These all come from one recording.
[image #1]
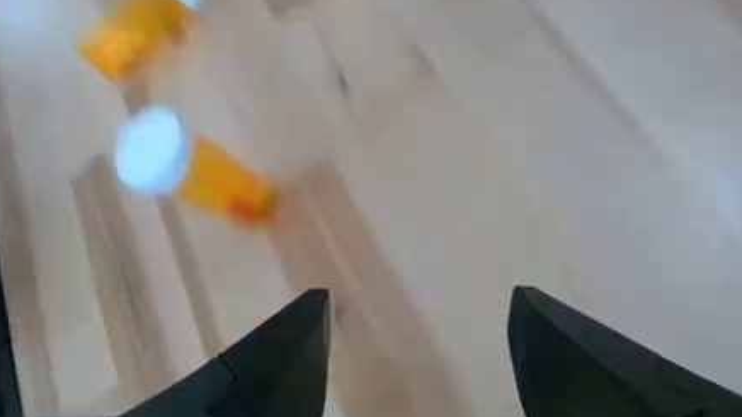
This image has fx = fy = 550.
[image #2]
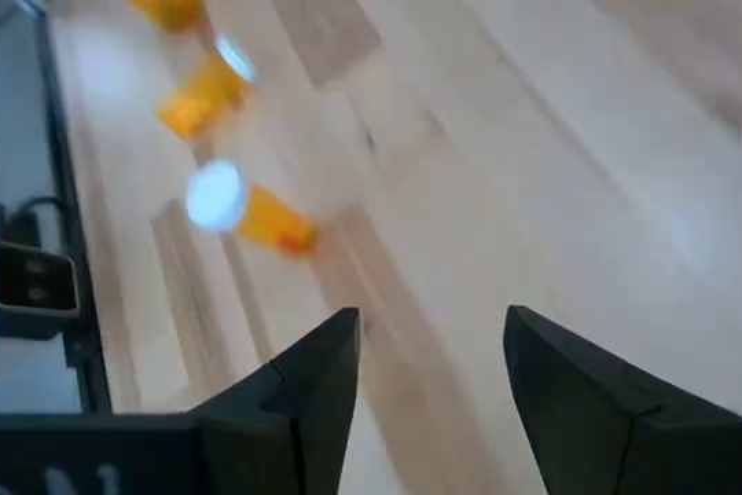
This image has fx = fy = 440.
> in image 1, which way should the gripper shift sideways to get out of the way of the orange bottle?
right
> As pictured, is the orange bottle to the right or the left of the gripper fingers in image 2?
left
